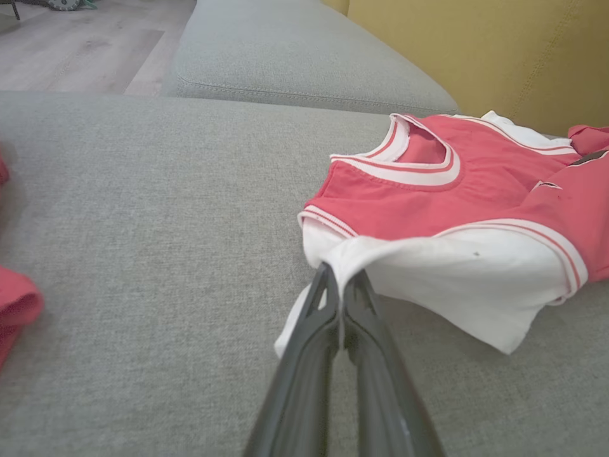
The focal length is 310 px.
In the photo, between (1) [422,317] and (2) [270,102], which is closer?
(1) [422,317]

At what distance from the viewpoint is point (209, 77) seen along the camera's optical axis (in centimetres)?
49.8

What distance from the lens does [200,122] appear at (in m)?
0.283

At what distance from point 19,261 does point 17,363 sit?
53 millimetres

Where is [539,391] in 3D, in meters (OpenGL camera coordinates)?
(0.109, -0.076, -0.127)

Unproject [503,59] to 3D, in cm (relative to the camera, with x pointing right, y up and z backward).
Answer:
(37.3, 32.0, -54.9)

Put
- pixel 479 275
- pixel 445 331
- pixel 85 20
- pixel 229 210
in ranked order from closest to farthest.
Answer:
pixel 479 275 < pixel 445 331 < pixel 229 210 < pixel 85 20

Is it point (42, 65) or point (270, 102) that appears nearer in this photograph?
point (270, 102)

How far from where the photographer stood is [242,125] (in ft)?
0.942

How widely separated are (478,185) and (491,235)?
119 millimetres

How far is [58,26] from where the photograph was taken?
1747 millimetres

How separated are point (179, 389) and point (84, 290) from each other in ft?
0.213

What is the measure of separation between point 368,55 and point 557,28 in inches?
13.40

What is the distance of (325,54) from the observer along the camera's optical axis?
59.4 cm

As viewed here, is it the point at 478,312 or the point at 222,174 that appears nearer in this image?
the point at 478,312

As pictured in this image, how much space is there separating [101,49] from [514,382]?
1994mm

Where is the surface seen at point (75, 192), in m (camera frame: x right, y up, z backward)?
(-0.132, 0.021, -0.192)

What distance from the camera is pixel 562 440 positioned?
0.374ft

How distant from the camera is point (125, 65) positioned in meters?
1.438

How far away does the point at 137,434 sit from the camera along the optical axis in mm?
107

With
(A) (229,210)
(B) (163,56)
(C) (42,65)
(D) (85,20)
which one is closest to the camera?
(A) (229,210)

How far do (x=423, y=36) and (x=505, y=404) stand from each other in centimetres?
91.5

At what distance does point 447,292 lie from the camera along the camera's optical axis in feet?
0.378
